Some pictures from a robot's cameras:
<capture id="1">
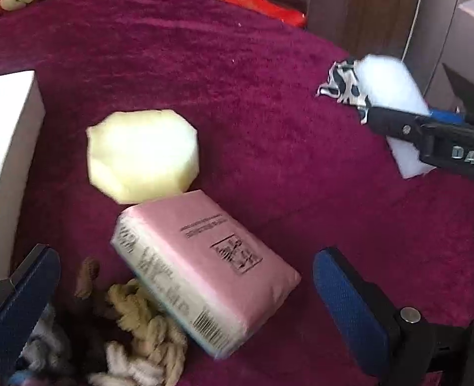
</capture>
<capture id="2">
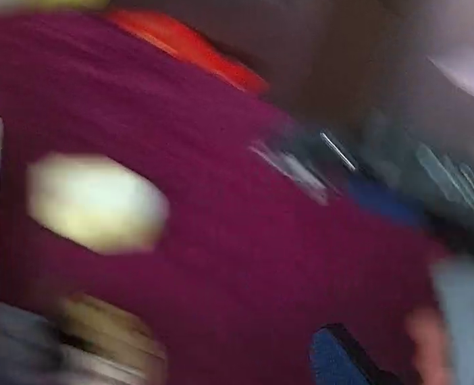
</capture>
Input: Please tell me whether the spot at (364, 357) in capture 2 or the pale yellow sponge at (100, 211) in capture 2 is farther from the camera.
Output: The pale yellow sponge at (100, 211) in capture 2.
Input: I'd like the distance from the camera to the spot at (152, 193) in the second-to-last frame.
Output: 16cm.
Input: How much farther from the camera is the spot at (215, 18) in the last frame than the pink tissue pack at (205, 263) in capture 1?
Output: 73cm.
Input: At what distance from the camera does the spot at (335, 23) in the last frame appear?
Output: 55cm.
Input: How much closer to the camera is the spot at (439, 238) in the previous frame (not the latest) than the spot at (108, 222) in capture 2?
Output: 6cm.
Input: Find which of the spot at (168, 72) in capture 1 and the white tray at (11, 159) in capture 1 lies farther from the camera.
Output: The spot at (168, 72) in capture 1.
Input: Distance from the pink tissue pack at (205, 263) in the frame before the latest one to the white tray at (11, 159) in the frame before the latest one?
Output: 13cm.
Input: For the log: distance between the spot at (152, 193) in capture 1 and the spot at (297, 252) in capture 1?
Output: 9cm.
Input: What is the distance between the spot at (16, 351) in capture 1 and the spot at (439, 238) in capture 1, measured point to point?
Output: 23cm.
